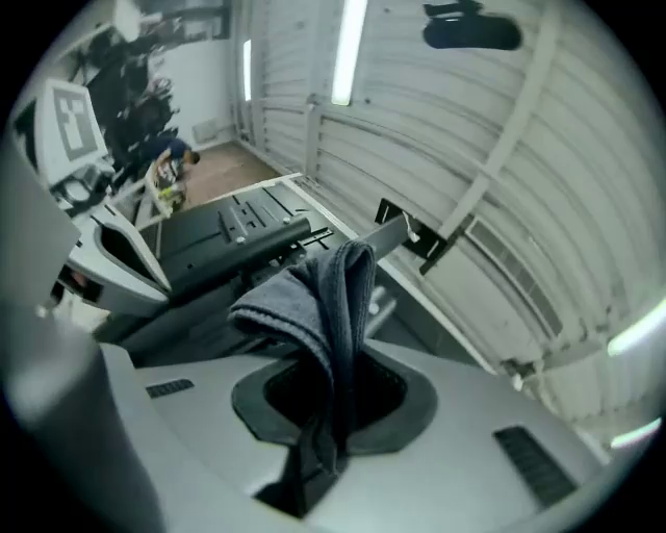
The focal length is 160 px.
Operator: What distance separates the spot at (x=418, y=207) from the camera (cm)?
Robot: That's 143.9 cm.
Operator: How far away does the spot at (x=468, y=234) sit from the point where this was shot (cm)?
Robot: I'd say 91.7 cm.
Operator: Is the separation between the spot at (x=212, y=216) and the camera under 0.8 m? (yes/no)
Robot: Yes
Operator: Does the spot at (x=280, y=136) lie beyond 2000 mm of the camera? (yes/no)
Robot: Yes
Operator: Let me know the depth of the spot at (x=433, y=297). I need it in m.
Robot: Depth: 1.323 m.
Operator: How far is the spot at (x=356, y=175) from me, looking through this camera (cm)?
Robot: Approximately 182.7 cm.
